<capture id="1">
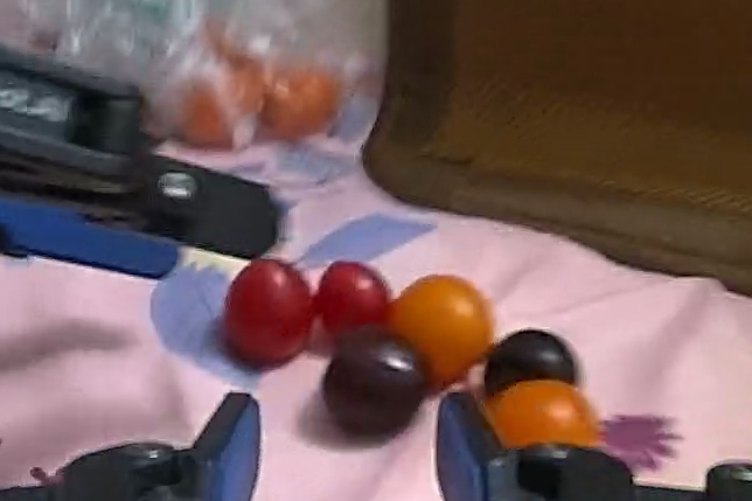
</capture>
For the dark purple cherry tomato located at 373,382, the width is 0.028 metres.
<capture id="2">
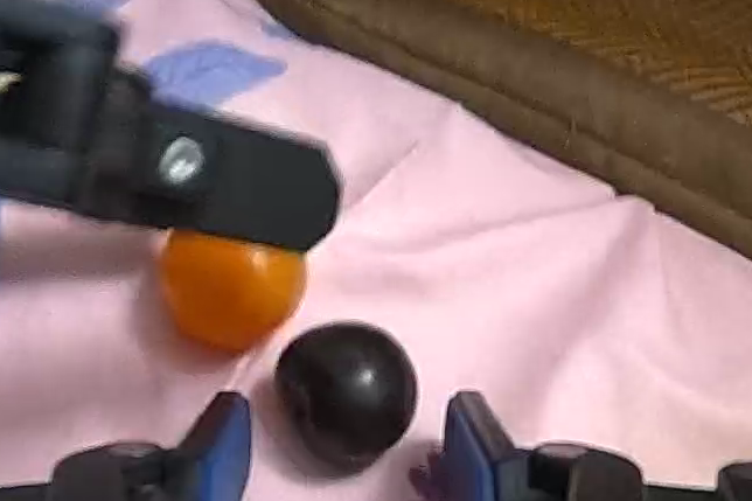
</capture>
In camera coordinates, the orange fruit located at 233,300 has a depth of 0.164 metres.
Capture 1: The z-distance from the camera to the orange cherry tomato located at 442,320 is 0.242 metres.
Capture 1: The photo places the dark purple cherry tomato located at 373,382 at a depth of 0.228 metres.
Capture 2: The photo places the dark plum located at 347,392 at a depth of 0.155 metres.
